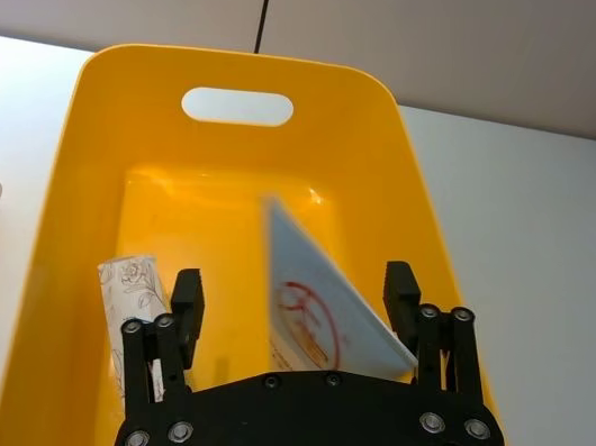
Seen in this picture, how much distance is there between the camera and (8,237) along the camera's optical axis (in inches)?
11.96

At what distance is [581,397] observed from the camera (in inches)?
14.09

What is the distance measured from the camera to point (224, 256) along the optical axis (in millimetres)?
334

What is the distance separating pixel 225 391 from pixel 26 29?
454 mm

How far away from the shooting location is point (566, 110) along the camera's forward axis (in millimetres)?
501

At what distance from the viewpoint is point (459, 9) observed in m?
0.397

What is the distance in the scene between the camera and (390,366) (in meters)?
0.149

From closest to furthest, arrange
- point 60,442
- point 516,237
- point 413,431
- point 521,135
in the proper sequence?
point 413,431 < point 60,442 < point 516,237 < point 521,135

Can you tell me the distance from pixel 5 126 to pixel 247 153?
20.1cm

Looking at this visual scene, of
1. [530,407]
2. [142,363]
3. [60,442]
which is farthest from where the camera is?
[530,407]

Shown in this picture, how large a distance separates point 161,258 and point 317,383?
226 millimetres

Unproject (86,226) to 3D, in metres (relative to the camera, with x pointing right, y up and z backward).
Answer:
(-0.129, -0.002, -0.262)

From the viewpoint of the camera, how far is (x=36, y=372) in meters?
0.191

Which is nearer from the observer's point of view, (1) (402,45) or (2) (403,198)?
(2) (403,198)

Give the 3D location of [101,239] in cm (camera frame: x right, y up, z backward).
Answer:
(-13.2, -1.1, -29.1)

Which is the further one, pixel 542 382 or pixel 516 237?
pixel 516 237

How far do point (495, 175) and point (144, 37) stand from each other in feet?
1.266

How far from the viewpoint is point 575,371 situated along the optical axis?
14.55 inches

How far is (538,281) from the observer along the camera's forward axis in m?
0.408

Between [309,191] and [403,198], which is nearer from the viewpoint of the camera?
[403,198]

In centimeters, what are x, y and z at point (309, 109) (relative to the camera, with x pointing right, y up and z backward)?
(0.8, 8.2, -31.8)

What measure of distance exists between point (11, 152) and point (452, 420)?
1.196 feet

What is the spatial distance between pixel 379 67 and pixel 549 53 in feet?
0.531
